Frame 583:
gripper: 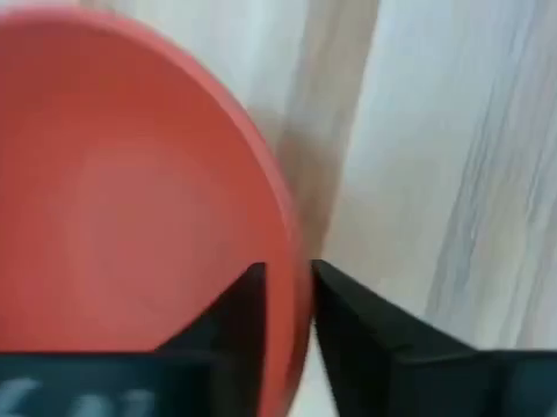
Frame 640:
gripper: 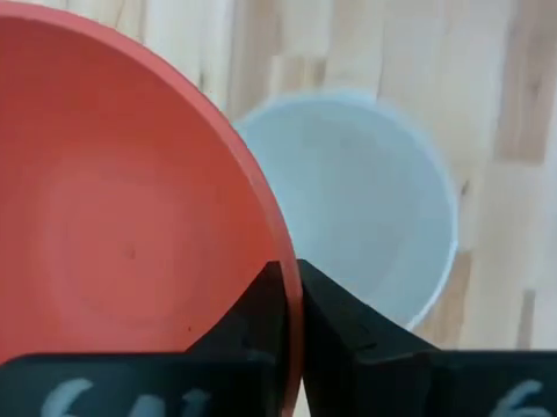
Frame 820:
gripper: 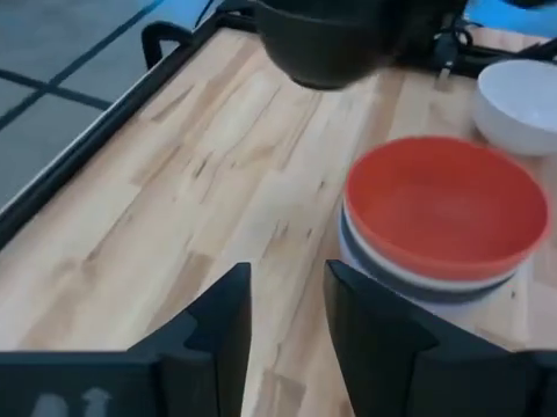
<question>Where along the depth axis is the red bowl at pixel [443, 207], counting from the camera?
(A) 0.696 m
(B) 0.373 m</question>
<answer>(B)</answer>
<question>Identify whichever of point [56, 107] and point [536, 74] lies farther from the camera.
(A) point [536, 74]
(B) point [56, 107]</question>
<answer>(B)</answer>
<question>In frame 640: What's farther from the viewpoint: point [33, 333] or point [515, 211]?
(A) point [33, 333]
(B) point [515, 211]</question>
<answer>(B)</answer>
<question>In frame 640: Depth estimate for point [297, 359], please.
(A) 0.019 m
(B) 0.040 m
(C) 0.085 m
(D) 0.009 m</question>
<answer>(C)</answer>
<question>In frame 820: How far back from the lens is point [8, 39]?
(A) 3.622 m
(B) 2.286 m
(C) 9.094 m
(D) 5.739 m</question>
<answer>(B)</answer>
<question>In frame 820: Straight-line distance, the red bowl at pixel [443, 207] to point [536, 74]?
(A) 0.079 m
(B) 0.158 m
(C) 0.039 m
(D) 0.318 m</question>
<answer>(D)</answer>
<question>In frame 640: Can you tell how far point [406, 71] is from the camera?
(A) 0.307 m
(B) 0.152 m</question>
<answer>(A)</answer>
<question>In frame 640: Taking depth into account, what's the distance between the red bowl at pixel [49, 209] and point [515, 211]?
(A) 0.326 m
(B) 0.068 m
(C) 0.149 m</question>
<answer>(A)</answer>
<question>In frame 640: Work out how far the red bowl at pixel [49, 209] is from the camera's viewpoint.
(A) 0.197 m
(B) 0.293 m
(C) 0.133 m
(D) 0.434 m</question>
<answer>(C)</answer>
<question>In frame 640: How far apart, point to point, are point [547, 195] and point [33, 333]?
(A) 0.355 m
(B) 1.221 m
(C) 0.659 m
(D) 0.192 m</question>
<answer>(A)</answer>
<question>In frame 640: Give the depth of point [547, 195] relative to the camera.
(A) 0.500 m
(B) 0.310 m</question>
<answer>(B)</answer>
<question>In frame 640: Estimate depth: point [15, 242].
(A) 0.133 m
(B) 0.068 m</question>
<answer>(A)</answer>
